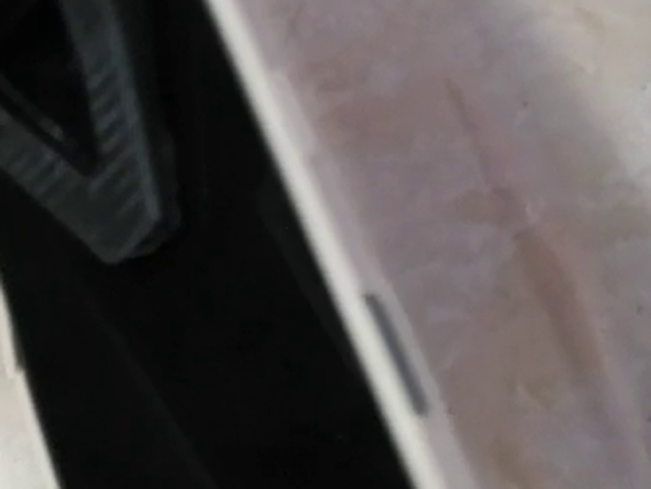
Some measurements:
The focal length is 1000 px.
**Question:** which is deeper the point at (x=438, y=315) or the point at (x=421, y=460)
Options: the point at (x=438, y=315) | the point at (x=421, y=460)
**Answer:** the point at (x=438, y=315)

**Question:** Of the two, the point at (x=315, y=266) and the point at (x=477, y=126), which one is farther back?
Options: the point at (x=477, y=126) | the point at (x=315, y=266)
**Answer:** the point at (x=477, y=126)

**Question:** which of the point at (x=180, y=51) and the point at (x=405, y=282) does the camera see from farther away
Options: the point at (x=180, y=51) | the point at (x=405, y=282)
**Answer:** the point at (x=405, y=282)

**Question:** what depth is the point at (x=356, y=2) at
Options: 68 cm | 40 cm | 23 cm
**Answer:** 40 cm

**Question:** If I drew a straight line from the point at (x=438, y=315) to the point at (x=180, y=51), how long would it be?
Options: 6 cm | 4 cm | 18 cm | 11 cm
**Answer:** 18 cm

